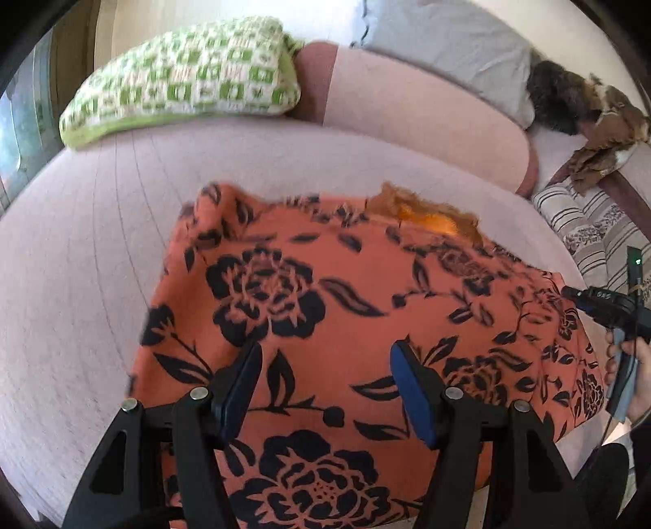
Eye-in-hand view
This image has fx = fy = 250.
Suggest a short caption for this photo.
Robot grippers reaching for floral fabric
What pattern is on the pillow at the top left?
It has a green and white pattern of small blocky shapes.
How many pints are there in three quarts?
Six pints
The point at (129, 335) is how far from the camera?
12.9 centimeters.
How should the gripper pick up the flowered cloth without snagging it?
Pinch a loose edge gently and lift slowly.
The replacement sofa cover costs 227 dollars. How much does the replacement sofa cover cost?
The replacement sofa cover costs 227 dollars.
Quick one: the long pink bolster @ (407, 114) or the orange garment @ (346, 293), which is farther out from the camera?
The long pink bolster.
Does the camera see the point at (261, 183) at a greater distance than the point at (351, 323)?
Yes.
